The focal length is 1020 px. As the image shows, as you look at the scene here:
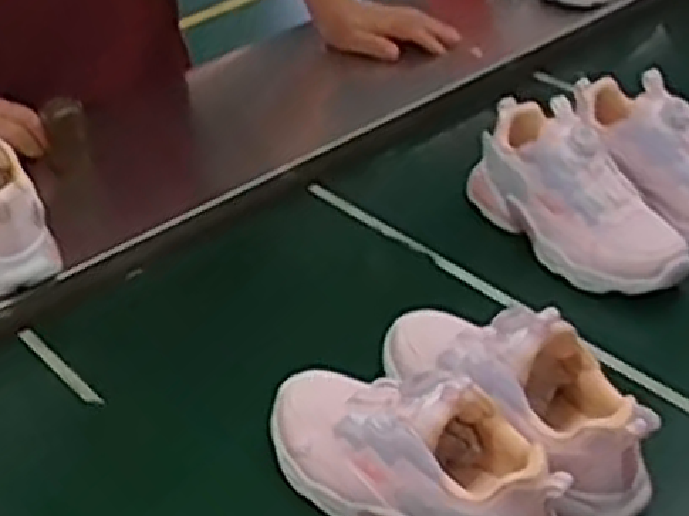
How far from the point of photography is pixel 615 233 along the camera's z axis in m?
0.838

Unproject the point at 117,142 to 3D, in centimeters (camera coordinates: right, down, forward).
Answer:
(-22.4, -11.4, 100.3)

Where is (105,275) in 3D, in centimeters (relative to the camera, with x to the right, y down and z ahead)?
(-21.0, 1.5, 88.7)

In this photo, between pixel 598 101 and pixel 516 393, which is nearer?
pixel 516 393

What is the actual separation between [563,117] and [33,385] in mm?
500

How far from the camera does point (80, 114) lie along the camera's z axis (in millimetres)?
957

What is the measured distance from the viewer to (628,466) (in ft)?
2.023

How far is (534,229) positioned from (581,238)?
45 millimetres

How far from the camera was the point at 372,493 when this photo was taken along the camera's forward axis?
628 mm

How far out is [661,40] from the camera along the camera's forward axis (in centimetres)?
137.9

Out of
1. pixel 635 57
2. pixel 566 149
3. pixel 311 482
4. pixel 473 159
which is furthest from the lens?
pixel 635 57

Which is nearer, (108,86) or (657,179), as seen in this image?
(657,179)

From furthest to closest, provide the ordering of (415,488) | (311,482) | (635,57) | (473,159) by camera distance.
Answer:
1. (635,57)
2. (473,159)
3. (311,482)
4. (415,488)

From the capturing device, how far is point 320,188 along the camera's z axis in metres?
0.980

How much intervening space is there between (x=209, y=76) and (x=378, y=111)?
22.8 centimetres

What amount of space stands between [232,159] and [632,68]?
0.541 metres

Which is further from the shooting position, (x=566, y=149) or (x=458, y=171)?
(x=458, y=171)

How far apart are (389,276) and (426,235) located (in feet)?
0.162

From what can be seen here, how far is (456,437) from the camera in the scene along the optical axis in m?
0.638

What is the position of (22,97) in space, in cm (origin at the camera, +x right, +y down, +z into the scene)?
(-31.9, -15.9, 100.1)

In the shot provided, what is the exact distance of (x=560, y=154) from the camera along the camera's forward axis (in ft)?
2.816

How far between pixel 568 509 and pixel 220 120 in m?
0.812

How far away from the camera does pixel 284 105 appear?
1273 millimetres
